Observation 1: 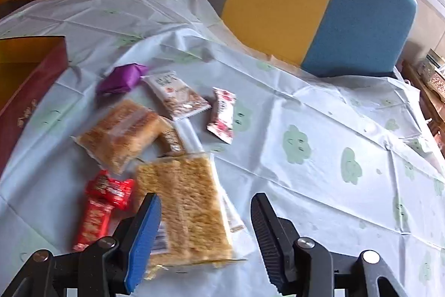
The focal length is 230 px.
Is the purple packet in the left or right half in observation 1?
left
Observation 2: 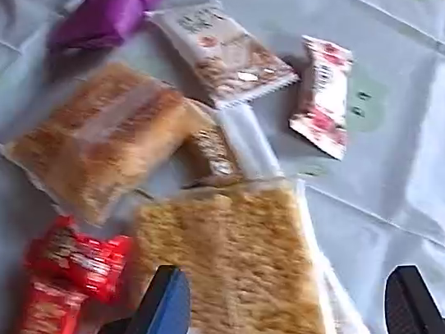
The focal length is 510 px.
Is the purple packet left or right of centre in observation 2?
left
